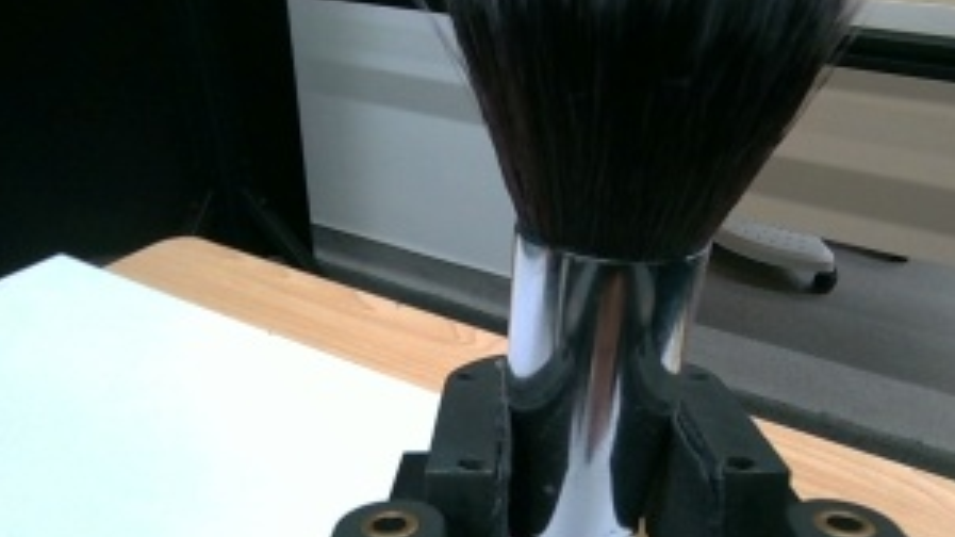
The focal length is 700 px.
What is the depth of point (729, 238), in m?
1.78
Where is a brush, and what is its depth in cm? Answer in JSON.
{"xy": [646, 87], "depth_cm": 6.0}
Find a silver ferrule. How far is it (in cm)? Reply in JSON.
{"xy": [602, 311], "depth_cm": 7.6}
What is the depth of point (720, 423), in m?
0.09
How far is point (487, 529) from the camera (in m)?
0.08
